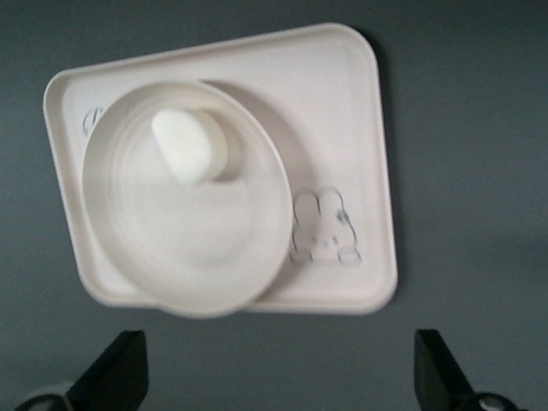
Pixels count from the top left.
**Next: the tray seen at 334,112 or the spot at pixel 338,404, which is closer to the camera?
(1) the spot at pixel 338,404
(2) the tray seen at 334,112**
2

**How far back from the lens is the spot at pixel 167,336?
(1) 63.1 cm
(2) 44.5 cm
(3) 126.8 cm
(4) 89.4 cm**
2

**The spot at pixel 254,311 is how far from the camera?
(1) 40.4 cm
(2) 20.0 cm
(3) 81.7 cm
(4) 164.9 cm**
1

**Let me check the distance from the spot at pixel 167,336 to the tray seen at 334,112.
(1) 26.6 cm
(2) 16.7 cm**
1

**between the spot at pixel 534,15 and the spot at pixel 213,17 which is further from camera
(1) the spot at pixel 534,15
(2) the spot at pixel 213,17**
2

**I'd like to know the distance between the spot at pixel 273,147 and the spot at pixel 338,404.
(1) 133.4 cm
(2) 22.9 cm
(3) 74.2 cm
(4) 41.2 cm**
2

